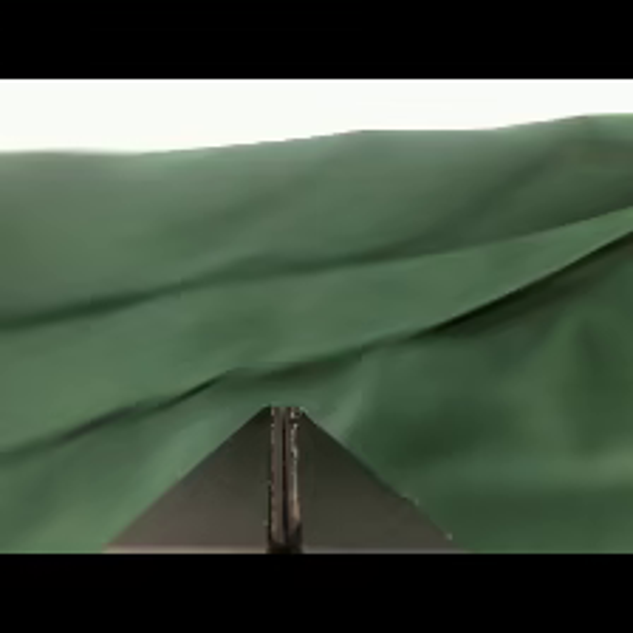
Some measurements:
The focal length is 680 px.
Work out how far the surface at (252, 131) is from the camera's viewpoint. 23.5 cm
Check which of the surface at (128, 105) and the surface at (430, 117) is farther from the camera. the surface at (430, 117)
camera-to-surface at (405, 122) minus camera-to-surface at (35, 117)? 7.6 cm
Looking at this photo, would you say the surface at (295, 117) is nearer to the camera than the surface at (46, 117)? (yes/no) no
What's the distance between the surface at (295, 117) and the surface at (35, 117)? 9.0 cm
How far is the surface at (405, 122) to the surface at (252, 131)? 7.1 cm
